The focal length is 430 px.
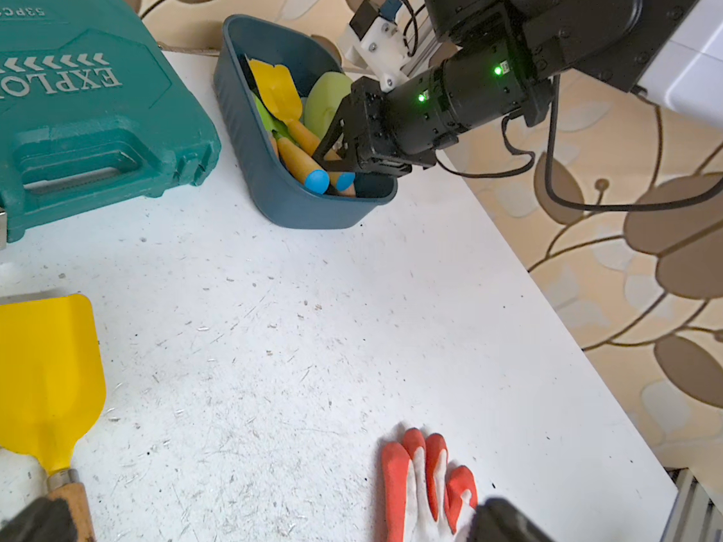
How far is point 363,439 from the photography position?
14.67 inches

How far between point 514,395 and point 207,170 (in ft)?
1.360

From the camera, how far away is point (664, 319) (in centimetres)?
69.3

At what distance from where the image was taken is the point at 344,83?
0.526 metres

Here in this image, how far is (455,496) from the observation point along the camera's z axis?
0.384m

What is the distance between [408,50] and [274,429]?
0.326m

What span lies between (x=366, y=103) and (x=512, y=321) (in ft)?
1.182

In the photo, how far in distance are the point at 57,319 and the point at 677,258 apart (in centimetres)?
74.0

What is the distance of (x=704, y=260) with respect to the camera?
0.657 m

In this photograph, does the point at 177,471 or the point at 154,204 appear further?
the point at 154,204

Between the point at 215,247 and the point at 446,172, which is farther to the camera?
the point at 446,172

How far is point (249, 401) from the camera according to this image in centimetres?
32.0

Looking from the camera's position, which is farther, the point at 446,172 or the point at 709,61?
the point at 446,172

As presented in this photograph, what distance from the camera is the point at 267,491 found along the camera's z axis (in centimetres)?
29.7

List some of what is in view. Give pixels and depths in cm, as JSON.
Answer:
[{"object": "storage box", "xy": [298, 206], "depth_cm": 40.6}]

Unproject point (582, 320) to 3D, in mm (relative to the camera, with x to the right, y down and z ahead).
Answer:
(328, 72, 753)

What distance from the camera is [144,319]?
29.7 centimetres

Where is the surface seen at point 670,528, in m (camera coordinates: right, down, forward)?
(0.355, 0.288, 0.596)
